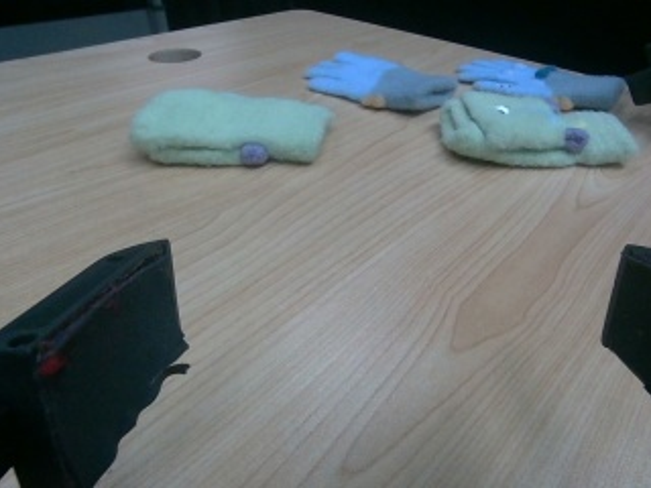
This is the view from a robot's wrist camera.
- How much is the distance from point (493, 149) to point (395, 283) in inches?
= 4.9
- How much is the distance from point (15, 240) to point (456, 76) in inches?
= 13.8
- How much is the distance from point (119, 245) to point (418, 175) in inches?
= 6.4
